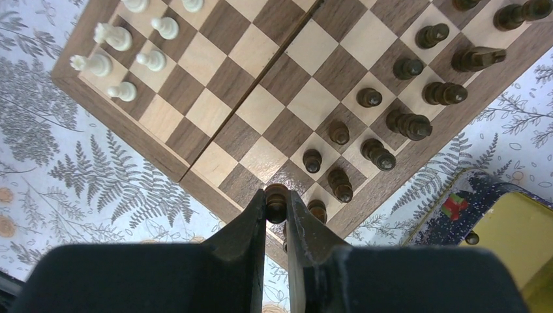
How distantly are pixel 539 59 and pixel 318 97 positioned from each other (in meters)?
0.18

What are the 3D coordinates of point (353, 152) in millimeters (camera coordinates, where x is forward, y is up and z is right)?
(229, 6, 60)

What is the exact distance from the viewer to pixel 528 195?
0.20 m

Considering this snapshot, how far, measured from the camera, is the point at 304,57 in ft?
0.70

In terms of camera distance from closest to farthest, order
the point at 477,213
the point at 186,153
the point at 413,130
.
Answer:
the point at 413,130, the point at 477,213, the point at 186,153

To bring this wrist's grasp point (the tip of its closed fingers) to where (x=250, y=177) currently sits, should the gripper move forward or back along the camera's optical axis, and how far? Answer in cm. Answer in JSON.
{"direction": "forward", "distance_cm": 9.4}

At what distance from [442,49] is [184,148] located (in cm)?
21.6

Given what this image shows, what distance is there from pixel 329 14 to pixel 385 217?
0.18 meters

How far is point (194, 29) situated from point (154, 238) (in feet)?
0.70

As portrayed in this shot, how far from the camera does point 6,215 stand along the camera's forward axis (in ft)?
1.02

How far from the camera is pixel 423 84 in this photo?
211 mm

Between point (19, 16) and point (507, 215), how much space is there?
477 mm

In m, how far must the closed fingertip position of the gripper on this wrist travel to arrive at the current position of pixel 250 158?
0.09

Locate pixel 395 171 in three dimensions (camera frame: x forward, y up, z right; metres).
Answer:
(0.230, -0.009, 0.095)

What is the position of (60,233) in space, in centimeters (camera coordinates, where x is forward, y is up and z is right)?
(30.9, -8.2, -24.2)

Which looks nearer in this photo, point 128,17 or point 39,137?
point 128,17

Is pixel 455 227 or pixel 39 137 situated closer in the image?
pixel 455 227

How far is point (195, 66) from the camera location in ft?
0.74

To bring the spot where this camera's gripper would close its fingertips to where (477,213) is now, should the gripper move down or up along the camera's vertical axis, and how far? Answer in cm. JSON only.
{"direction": "down", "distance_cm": 2.1}

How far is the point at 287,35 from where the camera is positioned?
0.695 ft

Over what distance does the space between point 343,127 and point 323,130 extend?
1.7cm

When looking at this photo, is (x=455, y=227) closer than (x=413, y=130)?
No

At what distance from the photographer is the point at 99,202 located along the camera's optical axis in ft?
0.96

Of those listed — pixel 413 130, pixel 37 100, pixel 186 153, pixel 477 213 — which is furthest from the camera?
pixel 37 100

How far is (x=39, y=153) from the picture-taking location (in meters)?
0.29

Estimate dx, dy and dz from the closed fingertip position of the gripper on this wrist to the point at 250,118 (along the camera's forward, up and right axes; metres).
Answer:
(0.081, 0.052, -0.023)

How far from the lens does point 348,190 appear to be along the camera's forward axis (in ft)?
0.65
